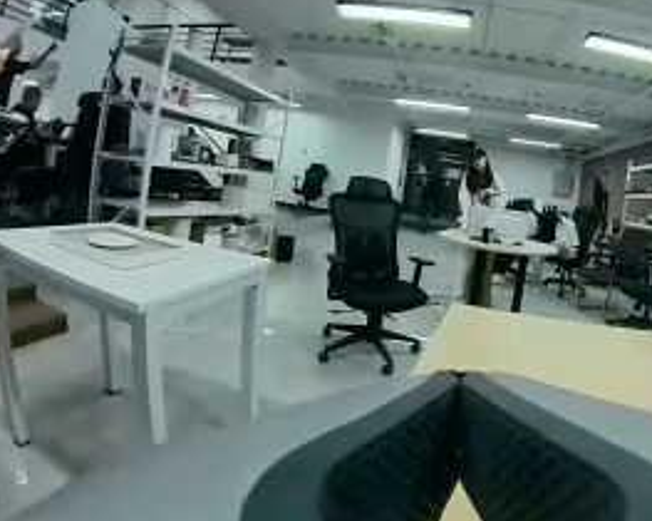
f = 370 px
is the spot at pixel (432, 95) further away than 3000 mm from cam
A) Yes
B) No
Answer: A
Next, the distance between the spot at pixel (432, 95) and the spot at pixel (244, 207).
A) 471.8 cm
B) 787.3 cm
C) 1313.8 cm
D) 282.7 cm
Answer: D
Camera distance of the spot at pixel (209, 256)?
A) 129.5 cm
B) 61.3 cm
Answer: A
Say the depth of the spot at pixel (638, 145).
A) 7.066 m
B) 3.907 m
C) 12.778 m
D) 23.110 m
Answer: B
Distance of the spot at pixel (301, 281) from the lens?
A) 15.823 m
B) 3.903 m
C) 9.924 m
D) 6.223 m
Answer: B
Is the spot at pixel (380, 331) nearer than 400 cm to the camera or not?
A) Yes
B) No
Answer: A
